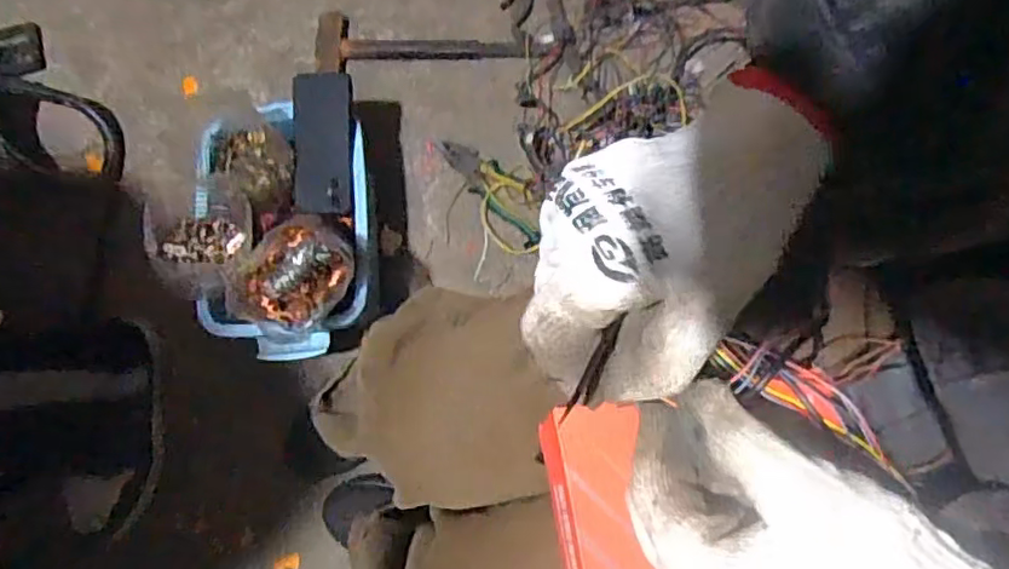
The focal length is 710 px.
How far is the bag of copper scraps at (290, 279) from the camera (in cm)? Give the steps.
Edges: (225, 272), (354, 272)
Physical size across the line of sight: about 13.7 cm
Size in pixels = 354 - 225 = 129 px
Depth = focal length * physical size / size in pixels = 710 * 13.7 / 129 = 75.4 cm
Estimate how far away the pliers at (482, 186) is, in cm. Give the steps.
Edges: (448, 140), (522, 252)
Physical size across the line of sight: about 18.2 cm
Size in pixels = sqrt((522 - 448)^2 + (252 - 140)^2) = 134 px
Depth = focal length * physical size / size in pixels = 710 * 18.2 / 134 = 96.4 cm
